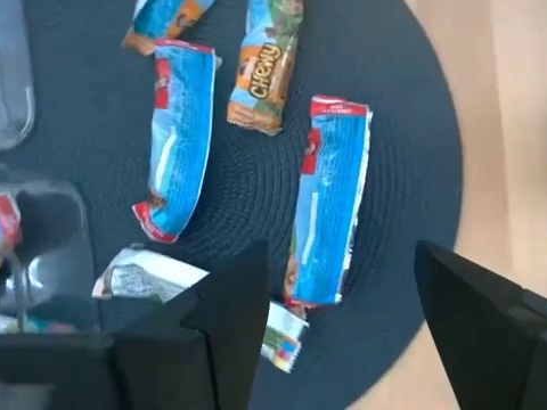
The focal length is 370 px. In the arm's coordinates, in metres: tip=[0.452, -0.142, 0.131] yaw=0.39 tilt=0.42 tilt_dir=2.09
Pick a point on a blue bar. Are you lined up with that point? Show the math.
Blue bar: pixel (326, 199)
Going straight down, the gripper lands at: (335, 246)
Offset right in the picture ≈ -0.005 m
Offset up in the picture ≈ 0.027 m
Picture right, in the arm's axes = (cos(yaw), sin(yaw)) = (cos(0.39), sin(0.39)) = (0.925, 0.380)
Picture up, in the arm's axes = (-sin(yaw), cos(yaw)) = (-0.380, 0.925)
Move = offset right * picture right + offset up * picture up = -0.005 * (0.925, 0.380) + 0.027 * (-0.380, 0.925) = (-0.015, 0.023) m
Goal = tip + move = (0.452, -0.142) + (-0.015, 0.023) = (0.437, -0.119) m
Length of the move = sqrt((-0.015)^2 + 0.023^2) = 0.027 m
Lined up (within 0.02 m)? 0.027 >= 0.02, so no
